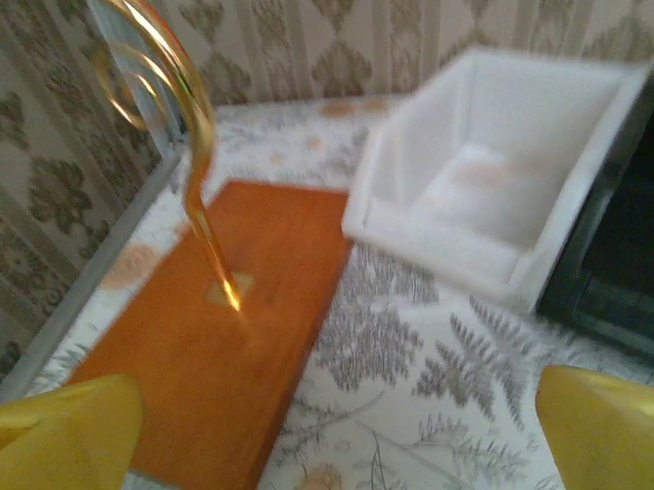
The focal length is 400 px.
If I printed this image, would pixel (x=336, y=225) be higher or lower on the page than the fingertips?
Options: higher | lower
higher
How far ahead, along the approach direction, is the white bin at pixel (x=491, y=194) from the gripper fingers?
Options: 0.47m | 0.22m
0.22m
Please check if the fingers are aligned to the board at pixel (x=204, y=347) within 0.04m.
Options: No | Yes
No
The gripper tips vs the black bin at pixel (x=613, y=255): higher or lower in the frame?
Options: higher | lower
lower
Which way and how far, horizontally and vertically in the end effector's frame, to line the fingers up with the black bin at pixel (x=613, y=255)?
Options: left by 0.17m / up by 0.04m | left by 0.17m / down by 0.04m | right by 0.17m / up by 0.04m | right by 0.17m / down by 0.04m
right by 0.17m / down by 0.04m
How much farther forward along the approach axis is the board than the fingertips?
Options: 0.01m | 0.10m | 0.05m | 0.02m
0.10m
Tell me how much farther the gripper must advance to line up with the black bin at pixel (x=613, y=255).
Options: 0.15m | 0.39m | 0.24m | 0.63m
0.15m
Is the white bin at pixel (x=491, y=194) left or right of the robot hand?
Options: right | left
right
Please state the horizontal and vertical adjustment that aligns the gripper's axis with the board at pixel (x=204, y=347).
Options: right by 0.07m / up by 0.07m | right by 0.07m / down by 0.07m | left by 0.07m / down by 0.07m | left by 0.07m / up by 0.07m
left by 0.07m / down by 0.07m
